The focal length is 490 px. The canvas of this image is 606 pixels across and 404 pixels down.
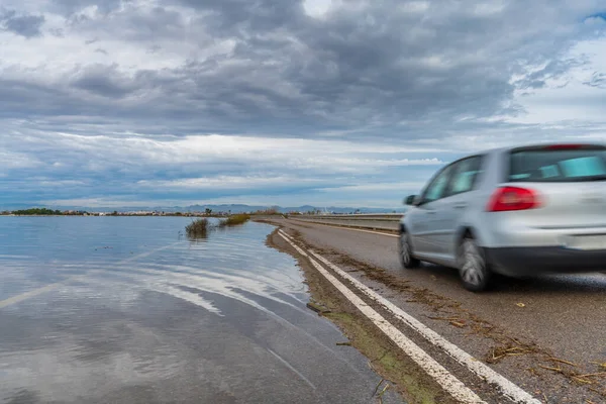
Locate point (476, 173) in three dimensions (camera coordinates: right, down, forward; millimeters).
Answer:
(2324, -386, 6508)

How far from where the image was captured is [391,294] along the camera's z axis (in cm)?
637

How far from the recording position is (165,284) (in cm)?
756

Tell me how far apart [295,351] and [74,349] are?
5.82ft

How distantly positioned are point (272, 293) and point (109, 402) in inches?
159

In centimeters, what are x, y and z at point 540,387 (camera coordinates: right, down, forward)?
(145, 113, 295)

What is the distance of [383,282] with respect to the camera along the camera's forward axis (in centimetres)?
746

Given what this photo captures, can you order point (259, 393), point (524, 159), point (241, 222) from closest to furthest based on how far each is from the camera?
1. point (259, 393)
2. point (524, 159)
3. point (241, 222)

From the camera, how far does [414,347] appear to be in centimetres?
383

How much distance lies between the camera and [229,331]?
4500 millimetres

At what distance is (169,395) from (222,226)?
116 feet

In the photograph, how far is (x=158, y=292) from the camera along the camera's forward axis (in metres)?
6.77

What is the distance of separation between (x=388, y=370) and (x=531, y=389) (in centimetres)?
90

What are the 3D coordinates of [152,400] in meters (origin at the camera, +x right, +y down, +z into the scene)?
(-0.89, 1.17, 2.85)

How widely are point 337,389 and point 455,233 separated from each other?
166 inches

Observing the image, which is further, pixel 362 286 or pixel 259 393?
pixel 362 286

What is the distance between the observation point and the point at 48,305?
5.81 meters

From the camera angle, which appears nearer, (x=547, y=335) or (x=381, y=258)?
(x=547, y=335)

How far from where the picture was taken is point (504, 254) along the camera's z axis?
5.58 metres

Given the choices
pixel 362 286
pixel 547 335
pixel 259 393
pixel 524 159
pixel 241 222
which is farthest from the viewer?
pixel 241 222

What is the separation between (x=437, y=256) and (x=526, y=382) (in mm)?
4509

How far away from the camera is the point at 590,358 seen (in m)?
3.49
